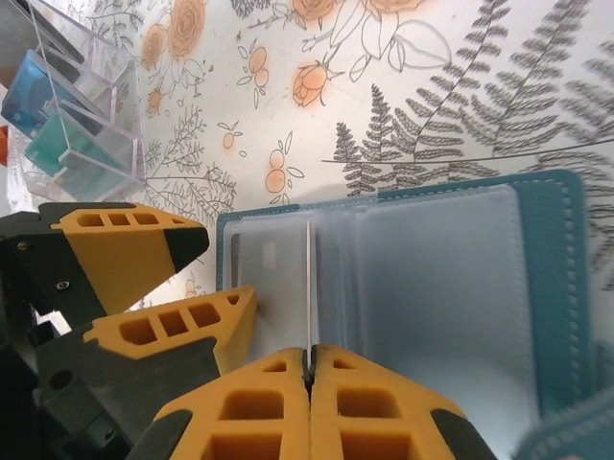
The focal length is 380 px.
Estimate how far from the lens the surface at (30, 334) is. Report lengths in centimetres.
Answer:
about 13.2 centimetres
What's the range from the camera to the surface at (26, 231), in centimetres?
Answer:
about 14.4 centimetres
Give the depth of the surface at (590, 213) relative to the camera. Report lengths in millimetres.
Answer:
about 96 millimetres
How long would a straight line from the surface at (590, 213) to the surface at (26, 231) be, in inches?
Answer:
about 7.4 inches
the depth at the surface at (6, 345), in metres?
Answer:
about 0.106 metres
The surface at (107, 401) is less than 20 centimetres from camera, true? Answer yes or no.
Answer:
yes
